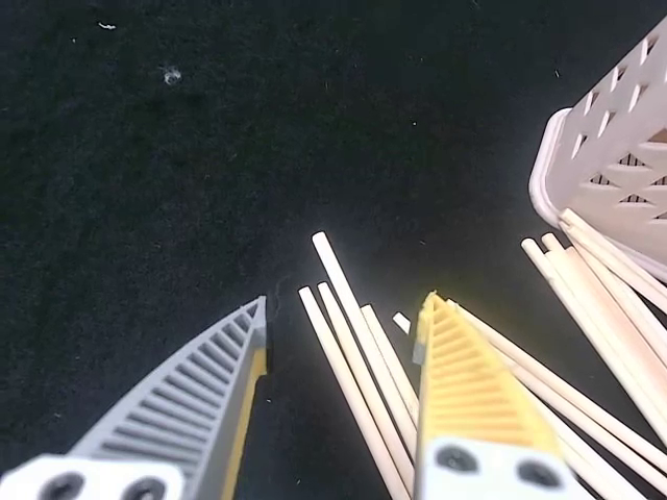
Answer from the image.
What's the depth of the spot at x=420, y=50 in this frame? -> 24.0 cm
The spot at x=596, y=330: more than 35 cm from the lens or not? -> no
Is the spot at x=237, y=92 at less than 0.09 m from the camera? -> no
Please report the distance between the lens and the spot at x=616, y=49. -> 26.9 cm
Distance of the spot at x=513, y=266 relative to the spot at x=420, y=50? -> 11.7 cm
